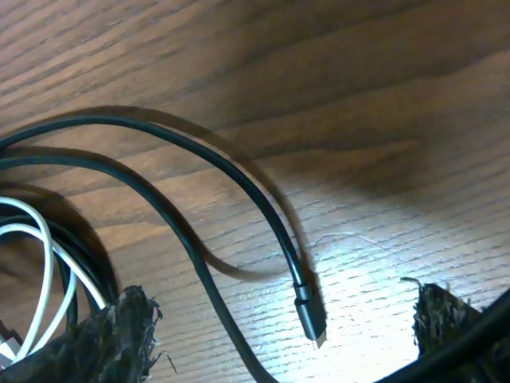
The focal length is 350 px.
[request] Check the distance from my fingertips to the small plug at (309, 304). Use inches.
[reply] approximately 2.0 inches
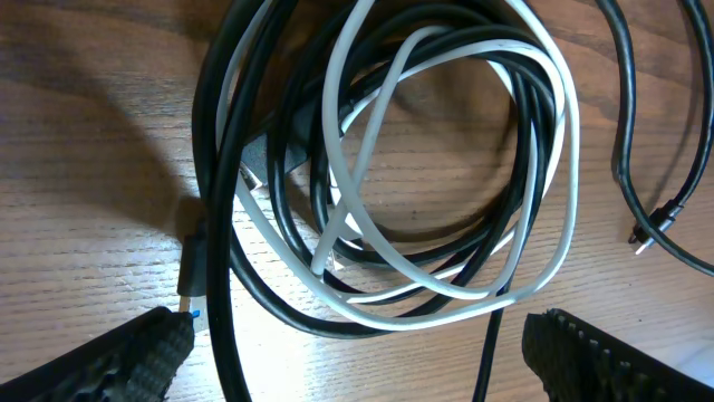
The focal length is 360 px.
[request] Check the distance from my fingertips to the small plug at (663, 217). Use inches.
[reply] approximately 7.1 inches
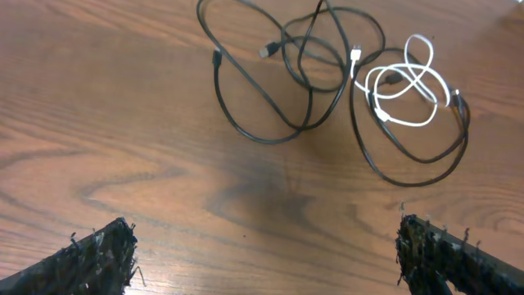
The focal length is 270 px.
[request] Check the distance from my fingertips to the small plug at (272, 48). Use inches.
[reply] approximately 13.9 inches
